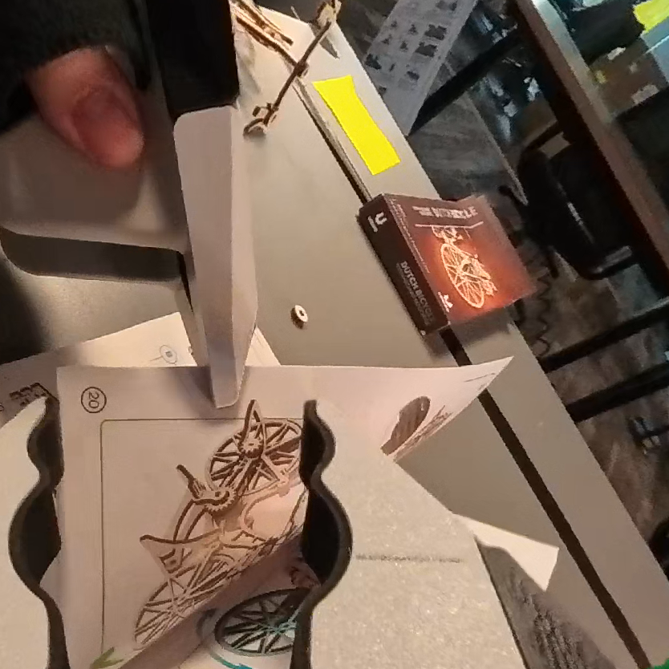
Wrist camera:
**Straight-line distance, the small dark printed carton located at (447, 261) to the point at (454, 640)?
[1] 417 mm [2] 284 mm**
1

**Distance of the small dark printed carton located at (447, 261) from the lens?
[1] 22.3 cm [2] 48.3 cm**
2

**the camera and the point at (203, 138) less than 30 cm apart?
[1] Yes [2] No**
1

